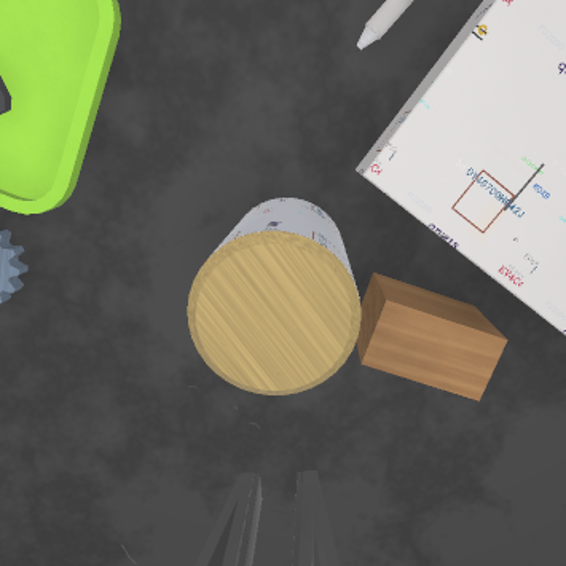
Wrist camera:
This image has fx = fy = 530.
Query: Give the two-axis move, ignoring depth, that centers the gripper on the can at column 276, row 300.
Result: Left: 0.7 cm; up: 0.8 cm.
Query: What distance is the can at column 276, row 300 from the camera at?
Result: 19.6 cm.
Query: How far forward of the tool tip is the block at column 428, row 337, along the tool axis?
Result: 16.1 cm.
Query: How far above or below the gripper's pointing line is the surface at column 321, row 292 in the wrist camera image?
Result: Up: 1.1 cm.
